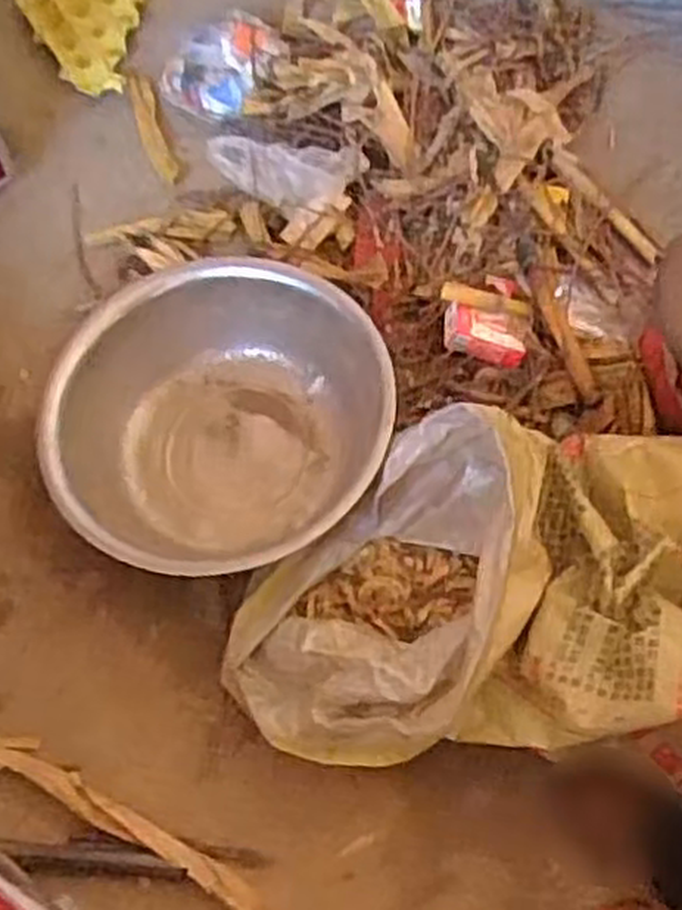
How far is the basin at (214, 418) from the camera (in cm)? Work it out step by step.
Endpoints: (36, 420), (395, 420)
True size ≈ 43.7 cm
Size in pixels = 395 - 36 = 359 px
Focal length ≈ 960 px
Distance from the camera = focal length * true size / size in pixels = 960 * 43.7 / 359 = 116.9 cm
